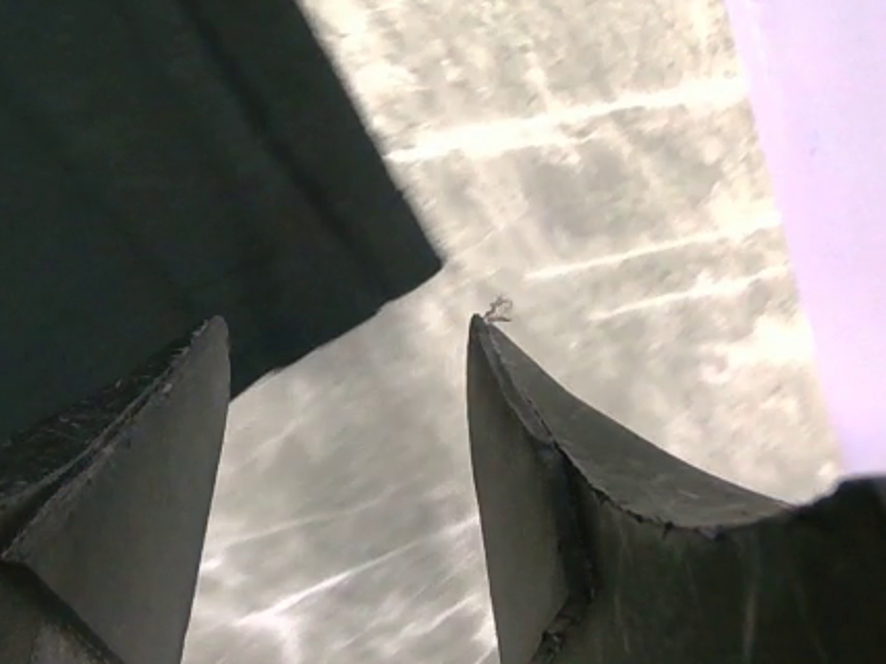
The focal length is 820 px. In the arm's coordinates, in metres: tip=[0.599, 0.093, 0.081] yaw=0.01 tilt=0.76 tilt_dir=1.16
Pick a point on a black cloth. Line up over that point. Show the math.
Black cloth: at (28, 119)
Going straight down, the gripper lands at: (268, 268)
Gap right in the image ≈ -0.054 m
Gap up in the image ≈ 0.039 m
Image right, in the arm's axes = (cos(yaw), sin(yaw)) = (cos(0.01), sin(0.01)) = (1.000, 0.010)
Image up, in the arm's axes = (-sin(yaw), cos(yaw)) = (-0.010, 1.000)
Move = gap right × image right + gap up × image up = -0.054 × (1.000, 0.010) + 0.039 × (-0.010, 1.000) = (-0.054, 0.038) m
Goal = tip + move = (0.599, 0.093) + (-0.054, 0.038) = (0.545, 0.131) m
Length of the move = √((-0.054)² + 0.038²) = 0.066 m
Lined up to begin with (within 0.02 m)? 0.066 ≥ 0.02, so no
